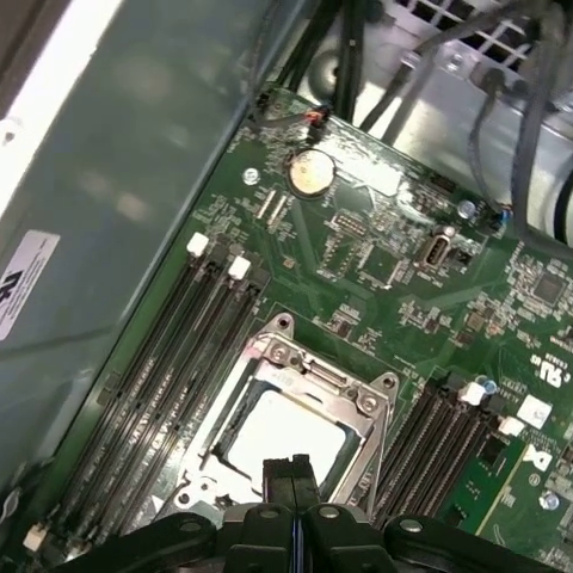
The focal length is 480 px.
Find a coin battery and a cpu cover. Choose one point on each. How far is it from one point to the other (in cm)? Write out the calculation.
Coin battery: at (310, 174), depth ≈ 21.4 cm
Cpu cover: at (330, 381), depth ≈ 21.4 cm
Gap in the image plane ≈ 9.4 cm
Depth gap = 21.4 − 21.4 = 0.0 cm
Total distance = √(gap in the image plane² + depth gap²) = √(9.4² + 0.0²) = 9.4 cm
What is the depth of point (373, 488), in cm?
21.7
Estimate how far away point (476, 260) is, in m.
0.219
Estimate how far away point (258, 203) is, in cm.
22.0
